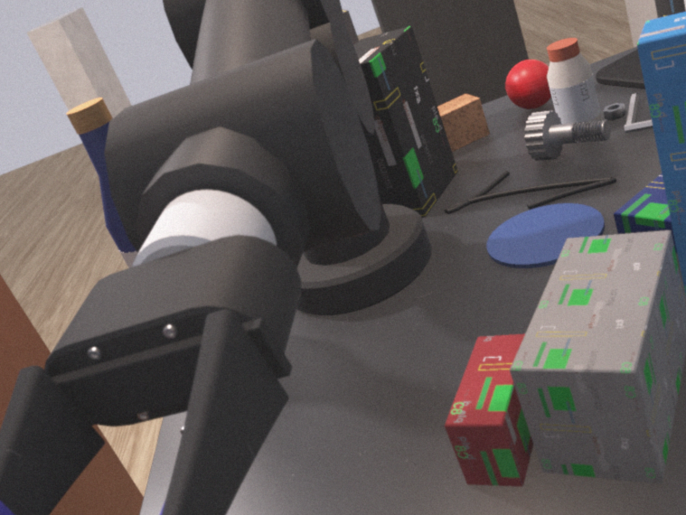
The coaster at column 542, row 234 is at a depth of 63.1 cm.
The scene depth at the box at column 606, row 358 is 36.5 cm.
The image puts point column 189, row 42 at a depth of 57.7 cm.
Along the viewing axis, the bolt at column 555, row 134 lies beyond point column 653, row 199 by 17.1 cm.
The z-distance from the camera to point column 172, row 294 is 28.3 cm.
The distance between the lens and point column 488, row 460 is 40.9 cm.
The straight-line distance between the bolt at column 555, row 134 and the coaster at column 542, row 234 is 15.4 cm.
